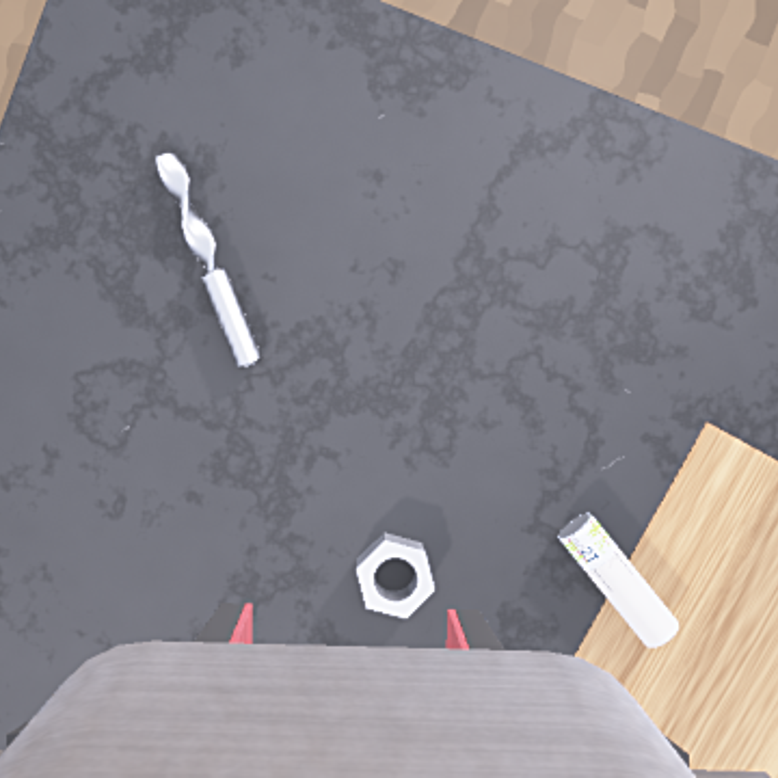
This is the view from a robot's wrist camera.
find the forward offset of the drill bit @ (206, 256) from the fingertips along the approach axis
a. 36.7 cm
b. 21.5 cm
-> b. 21.5 cm
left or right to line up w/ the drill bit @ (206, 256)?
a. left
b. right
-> a. left
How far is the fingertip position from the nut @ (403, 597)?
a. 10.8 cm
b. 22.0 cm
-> b. 22.0 cm
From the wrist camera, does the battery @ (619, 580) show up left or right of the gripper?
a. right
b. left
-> a. right
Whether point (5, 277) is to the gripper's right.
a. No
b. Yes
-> a. No
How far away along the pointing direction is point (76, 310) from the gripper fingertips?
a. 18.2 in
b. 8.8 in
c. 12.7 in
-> b. 8.8 in
